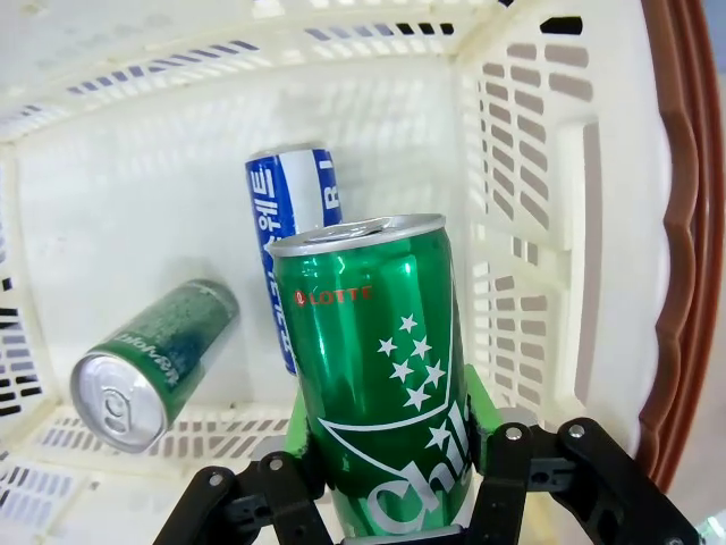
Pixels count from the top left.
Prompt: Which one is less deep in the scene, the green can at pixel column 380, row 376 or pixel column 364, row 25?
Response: the green can at pixel column 380, row 376

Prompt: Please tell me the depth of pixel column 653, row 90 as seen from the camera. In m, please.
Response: 0.075 metres

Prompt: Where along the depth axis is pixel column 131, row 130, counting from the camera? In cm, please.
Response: 24.8 centimetres

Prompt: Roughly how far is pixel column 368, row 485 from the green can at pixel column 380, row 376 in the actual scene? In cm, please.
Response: 3.5 centimetres

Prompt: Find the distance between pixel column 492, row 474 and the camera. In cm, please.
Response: 8.6 centimetres

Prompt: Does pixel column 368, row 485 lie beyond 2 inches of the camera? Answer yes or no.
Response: yes

